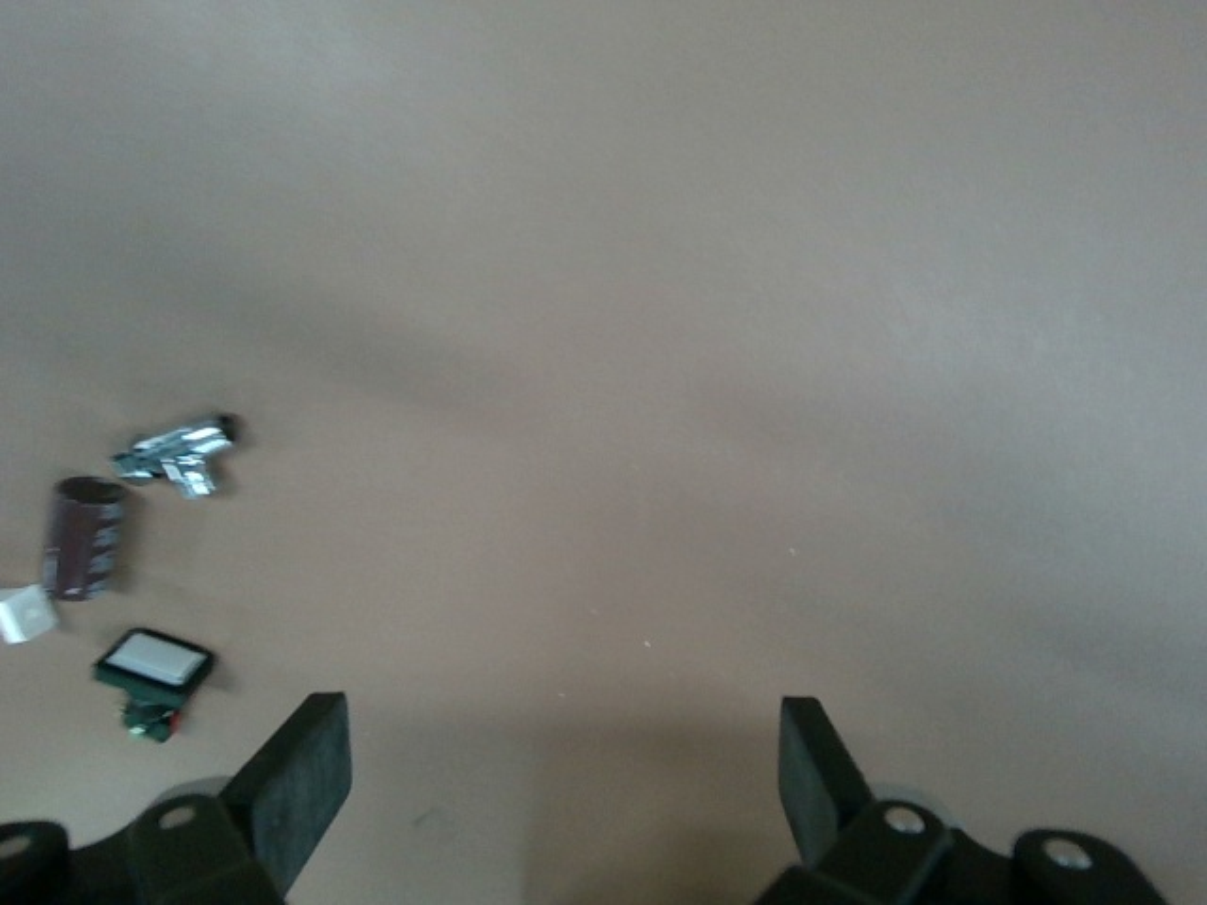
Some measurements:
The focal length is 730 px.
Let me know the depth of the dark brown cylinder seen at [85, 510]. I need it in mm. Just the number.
371
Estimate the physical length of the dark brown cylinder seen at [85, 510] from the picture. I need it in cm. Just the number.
6.5
